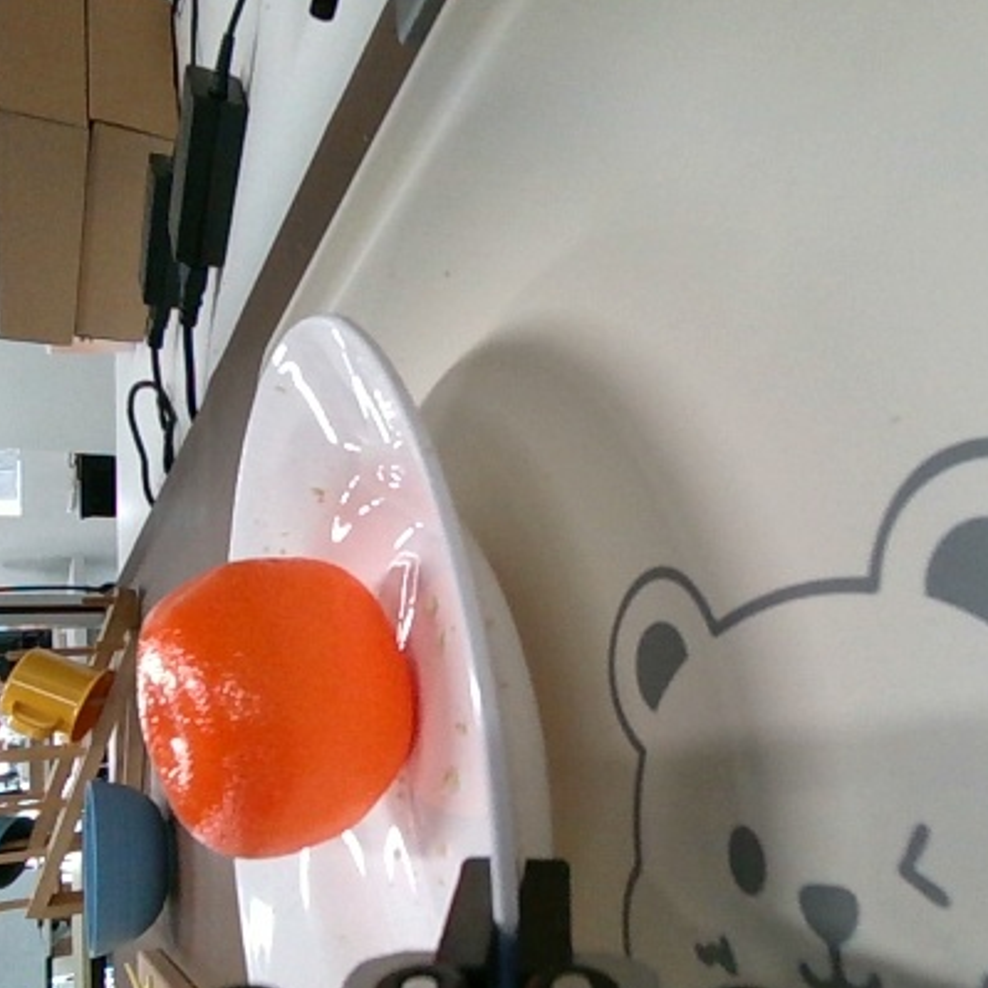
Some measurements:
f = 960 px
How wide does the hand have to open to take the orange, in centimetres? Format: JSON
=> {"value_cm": 6.5}
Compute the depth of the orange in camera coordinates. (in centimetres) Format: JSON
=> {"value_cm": 22.5}
